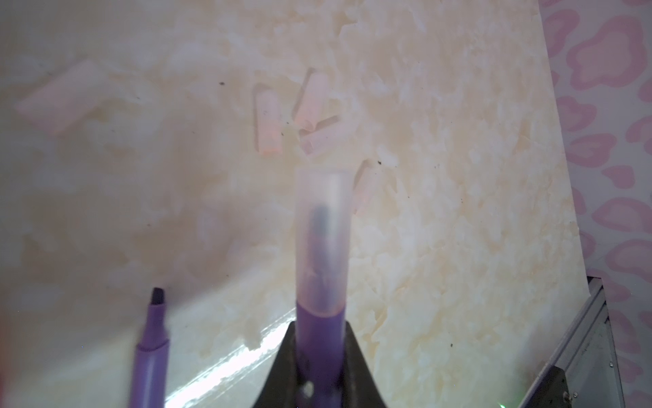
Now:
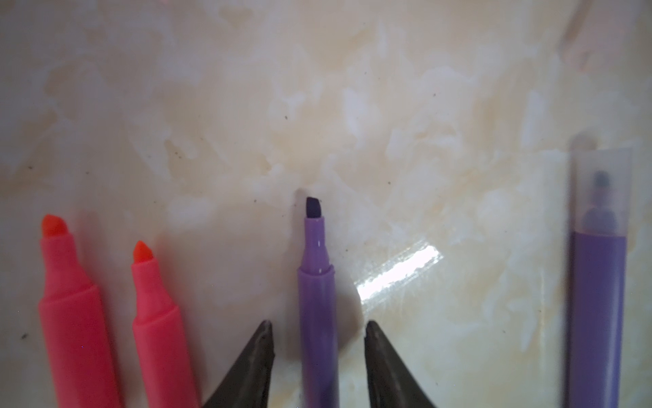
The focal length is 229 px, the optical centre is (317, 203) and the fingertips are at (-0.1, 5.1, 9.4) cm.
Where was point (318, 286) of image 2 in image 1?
[150, 360]
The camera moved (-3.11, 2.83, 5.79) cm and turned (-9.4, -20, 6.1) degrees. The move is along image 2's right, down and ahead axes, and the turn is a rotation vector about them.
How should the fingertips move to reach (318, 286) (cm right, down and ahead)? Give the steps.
Match in image 1: (150, 360)
Lens distortion: small
With the camera's turn undone = (150, 360) rotated by (9.4, 20, -6.1) degrees = (270, 302)
Shift in x = 270 - 318 = -48 px
Pixels from centre = 270 - 317 = -47 px
Depth = (focal length · move right - pixels from centre · move ahead) / shift = (229 · (-3.11) - (-47) · 5.79) / (-48) = (-712.19 - (-272.13)) / (-48) = -440.06 / (-48) = 9.2 cm
Right of the camera ≈ 0.0 cm
Down from the camera ≈ 3.1 cm
Offset = (right, down, depth) - fingertips = (0.0, 3.1, 9.2) - (-0.1, 5.1, 9.4) = (0.1, -2.0, -0.2) cm
Between the fingers? no
